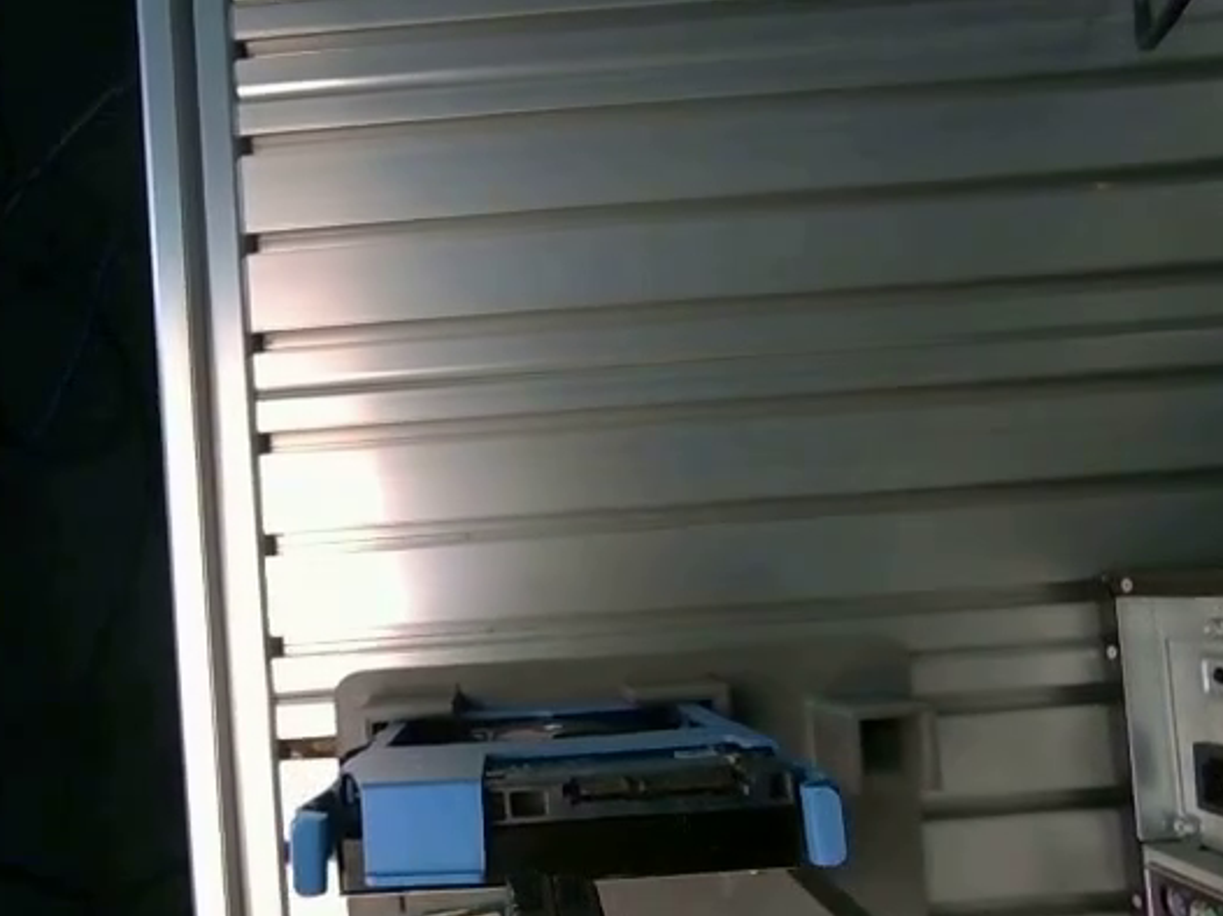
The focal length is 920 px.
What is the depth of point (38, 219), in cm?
120.0
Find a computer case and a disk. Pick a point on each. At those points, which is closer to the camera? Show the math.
Computer case: pixel (1175, 789), depth ~ 33.2 cm
Disk: pixel (628, 798), depth ~ 19.9 cm
Compare the depths: 19.9 < 33.2
Answer: disk
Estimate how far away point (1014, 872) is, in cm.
34.8
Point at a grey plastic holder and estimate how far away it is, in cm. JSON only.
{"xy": [873, 740], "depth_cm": 33.2}
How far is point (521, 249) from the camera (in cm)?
35.8
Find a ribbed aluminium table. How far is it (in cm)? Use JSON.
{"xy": [675, 345], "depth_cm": 35.6}
